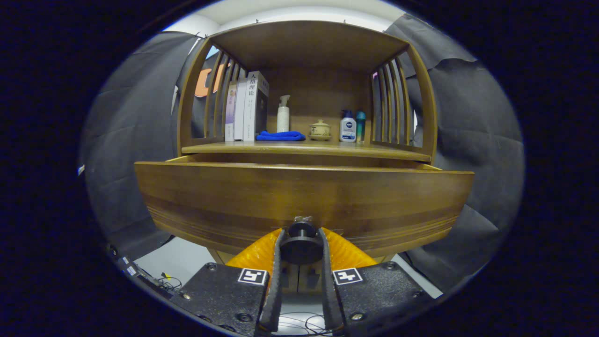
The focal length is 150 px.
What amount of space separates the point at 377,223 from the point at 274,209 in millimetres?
111

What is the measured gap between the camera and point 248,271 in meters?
0.060

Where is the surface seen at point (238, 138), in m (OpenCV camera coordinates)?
(-0.203, -0.114, 0.429)

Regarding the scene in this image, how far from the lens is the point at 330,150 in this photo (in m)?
0.232

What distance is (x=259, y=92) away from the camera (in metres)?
0.418

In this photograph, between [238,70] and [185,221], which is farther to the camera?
[238,70]

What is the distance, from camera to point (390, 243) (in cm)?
14.9

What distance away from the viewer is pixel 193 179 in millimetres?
129

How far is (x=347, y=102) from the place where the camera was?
530 mm

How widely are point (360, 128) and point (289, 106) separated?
0.963 ft

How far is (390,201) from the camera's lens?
135mm

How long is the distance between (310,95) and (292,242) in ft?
1.926

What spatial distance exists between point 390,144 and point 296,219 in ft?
1.349

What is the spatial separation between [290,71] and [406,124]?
0.506 metres

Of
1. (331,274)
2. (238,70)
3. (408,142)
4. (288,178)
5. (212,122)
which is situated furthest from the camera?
(238,70)

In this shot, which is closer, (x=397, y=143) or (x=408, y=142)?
(x=408, y=142)

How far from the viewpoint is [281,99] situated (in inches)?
20.24

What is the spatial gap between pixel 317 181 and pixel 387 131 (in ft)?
1.381

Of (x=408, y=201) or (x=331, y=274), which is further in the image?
(x=408, y=201)

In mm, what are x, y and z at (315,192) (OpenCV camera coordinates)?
(10, 22, 131)

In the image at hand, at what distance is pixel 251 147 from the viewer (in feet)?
0.789

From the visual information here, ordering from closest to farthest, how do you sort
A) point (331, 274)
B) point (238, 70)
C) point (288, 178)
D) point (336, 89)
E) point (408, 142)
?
point (331, 274) < point (288, 178) < point (408, 142) < point (238, 70) < point (336, 89)

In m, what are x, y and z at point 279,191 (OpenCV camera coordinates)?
(-0.021, 0.021, 0.131)
